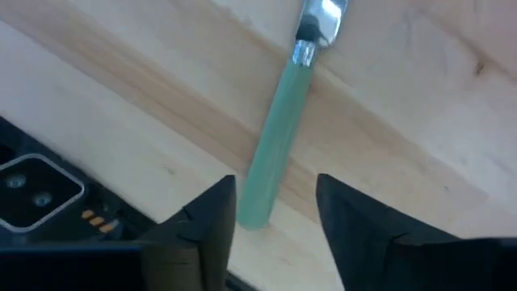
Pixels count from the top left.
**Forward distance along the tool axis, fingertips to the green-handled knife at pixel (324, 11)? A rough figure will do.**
1 in

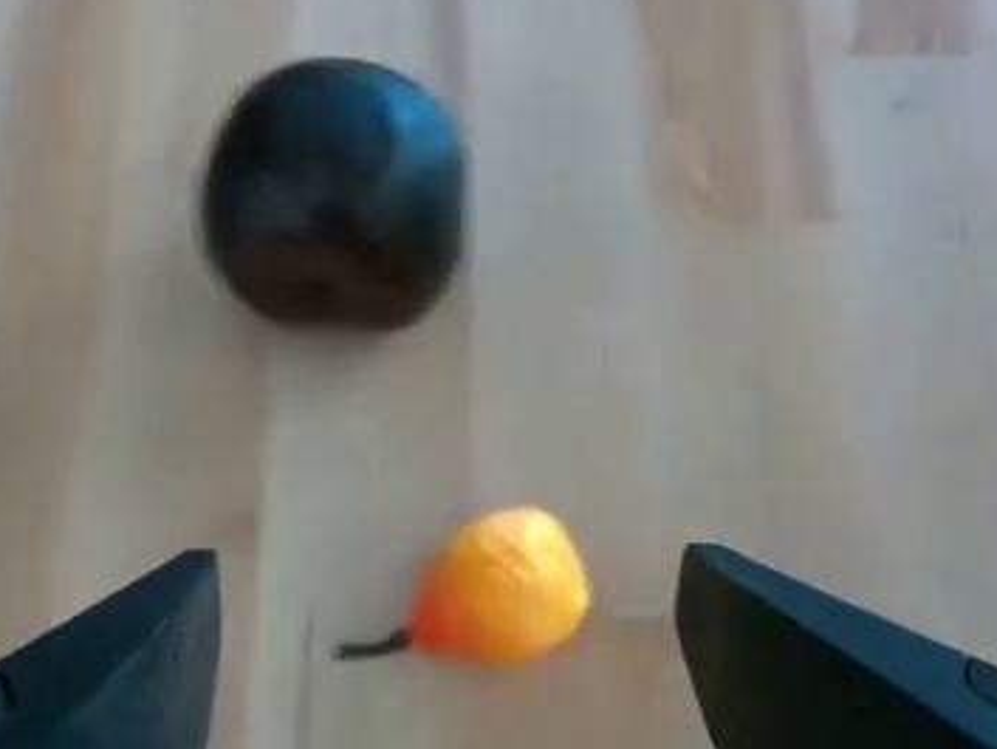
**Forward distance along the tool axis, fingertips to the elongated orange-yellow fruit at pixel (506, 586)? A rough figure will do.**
2 in

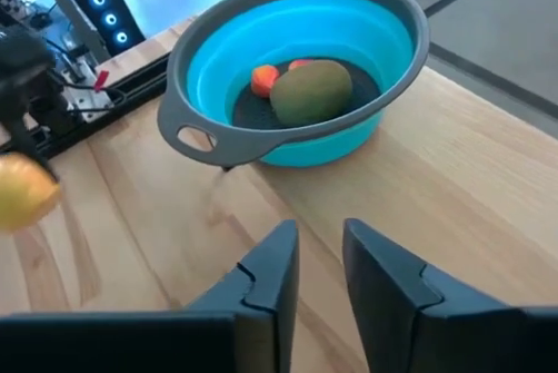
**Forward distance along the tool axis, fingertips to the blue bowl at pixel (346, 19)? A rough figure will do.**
11 in

